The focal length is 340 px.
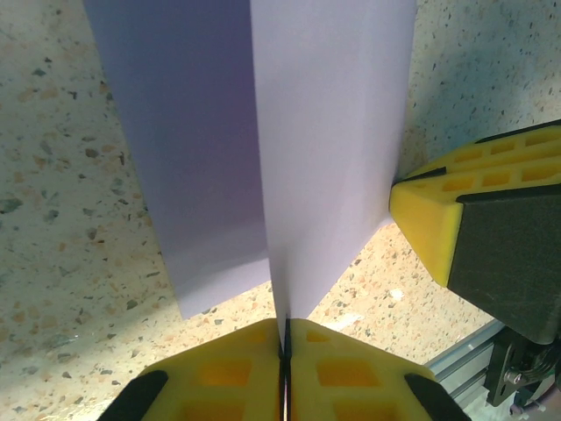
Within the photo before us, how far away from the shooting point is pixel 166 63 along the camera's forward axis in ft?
0.275

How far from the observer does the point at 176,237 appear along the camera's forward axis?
9.9 centimetres

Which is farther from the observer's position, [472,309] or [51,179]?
[472,309]

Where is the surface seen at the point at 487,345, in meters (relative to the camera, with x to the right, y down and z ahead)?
(0.154, 0.101, 0.251)

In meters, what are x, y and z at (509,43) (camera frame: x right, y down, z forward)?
(0.106, -0.077, 0.156)

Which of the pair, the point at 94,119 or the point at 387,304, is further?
the point at 387,304

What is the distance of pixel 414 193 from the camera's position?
0.124 metres

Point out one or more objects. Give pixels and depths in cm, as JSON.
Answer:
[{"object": "metal rail", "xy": [478, 351], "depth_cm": 24.4}, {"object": "paper", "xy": [329, 132], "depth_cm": 11.0}]

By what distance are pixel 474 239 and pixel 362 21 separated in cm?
7.7

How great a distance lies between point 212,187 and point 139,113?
2.8 cm

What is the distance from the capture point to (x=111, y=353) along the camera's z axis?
3.87 inches

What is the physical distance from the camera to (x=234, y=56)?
0.302 ft

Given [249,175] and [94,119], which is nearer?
[94,119]

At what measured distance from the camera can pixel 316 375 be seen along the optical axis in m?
0.063

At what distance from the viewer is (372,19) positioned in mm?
108

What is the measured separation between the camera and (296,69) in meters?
0.098

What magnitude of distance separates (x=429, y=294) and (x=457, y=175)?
0.085 meters

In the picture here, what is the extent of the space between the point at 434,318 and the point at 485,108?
0.116 m
